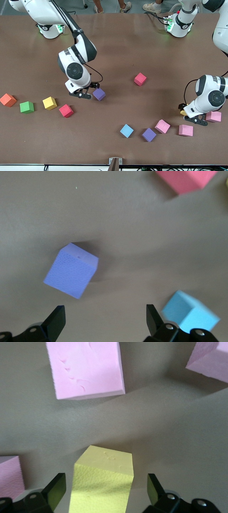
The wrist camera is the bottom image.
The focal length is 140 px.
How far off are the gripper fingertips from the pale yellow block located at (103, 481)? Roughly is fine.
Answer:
31 mm
